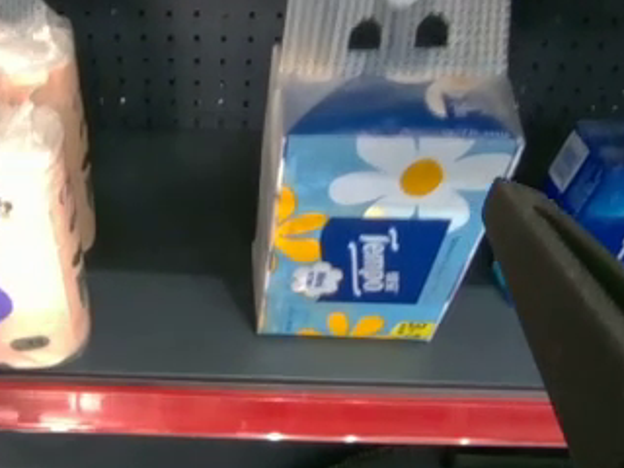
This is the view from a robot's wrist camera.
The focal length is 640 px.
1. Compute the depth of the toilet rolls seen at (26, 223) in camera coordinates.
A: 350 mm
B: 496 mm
A
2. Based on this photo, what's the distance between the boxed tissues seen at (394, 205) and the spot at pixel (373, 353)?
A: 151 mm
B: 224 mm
A
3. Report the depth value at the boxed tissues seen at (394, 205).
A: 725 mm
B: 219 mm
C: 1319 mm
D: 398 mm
D
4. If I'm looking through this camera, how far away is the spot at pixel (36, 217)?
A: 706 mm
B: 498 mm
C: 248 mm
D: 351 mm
D
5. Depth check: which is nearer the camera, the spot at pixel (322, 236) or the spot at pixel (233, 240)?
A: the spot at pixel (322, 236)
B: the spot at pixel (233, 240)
A
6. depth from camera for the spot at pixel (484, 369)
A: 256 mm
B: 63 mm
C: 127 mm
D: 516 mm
D
